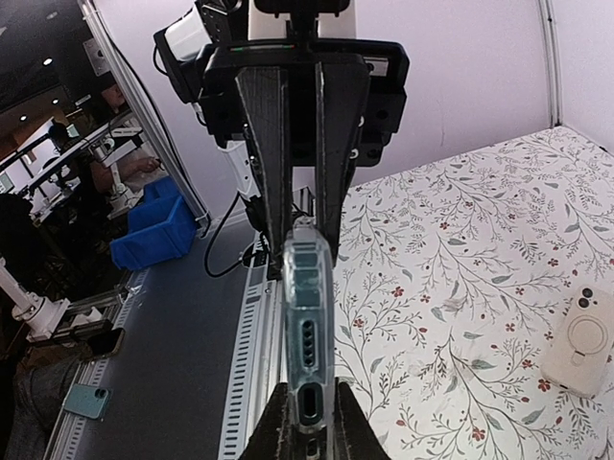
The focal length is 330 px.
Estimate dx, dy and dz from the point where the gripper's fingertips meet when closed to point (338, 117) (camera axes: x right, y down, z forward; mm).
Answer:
(10, -93, 23)

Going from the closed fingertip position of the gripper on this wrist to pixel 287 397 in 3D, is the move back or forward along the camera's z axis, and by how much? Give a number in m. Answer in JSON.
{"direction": "back", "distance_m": 0.020}

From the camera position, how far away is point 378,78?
145mm

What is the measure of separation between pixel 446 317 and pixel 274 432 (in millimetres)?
403

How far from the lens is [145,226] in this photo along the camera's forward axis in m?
0.879

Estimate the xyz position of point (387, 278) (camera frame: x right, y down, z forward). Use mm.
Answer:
(125, 79, 508)

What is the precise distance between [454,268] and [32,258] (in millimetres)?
3318

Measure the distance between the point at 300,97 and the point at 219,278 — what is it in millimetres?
589

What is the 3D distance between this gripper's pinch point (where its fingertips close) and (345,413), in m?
0.027

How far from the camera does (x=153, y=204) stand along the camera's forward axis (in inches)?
33.60

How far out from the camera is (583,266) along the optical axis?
36.0 centimetres

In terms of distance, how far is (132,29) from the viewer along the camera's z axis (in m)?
0.585

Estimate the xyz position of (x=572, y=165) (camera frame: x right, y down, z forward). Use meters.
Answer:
(0.555, -0.133, 0.526)

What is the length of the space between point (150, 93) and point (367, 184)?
1.874ft

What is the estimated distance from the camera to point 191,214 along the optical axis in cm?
85.7

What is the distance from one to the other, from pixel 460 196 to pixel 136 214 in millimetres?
837

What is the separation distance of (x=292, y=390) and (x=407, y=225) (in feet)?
1.828

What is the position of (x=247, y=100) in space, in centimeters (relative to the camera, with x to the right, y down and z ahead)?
(-2.4, -5.0, 12.0)

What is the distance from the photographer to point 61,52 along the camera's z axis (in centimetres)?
61.2

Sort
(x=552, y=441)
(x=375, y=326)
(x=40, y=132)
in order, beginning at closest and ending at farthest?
1. (x=552, y=441)
2. (x=375, y=326)
3. (x=40, y=132)

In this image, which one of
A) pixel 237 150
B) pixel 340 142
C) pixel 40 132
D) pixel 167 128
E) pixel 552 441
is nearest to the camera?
pixel 340 142

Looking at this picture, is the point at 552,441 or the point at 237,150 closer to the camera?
the point at 552,441

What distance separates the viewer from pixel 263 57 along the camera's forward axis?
0.126 metres

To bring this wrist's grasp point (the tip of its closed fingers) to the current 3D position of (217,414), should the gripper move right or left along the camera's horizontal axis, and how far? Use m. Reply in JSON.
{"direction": "left", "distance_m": 0.133}

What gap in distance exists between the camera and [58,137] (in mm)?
2717

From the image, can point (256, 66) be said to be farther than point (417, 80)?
No

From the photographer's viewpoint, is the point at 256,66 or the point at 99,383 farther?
the point at 99,383
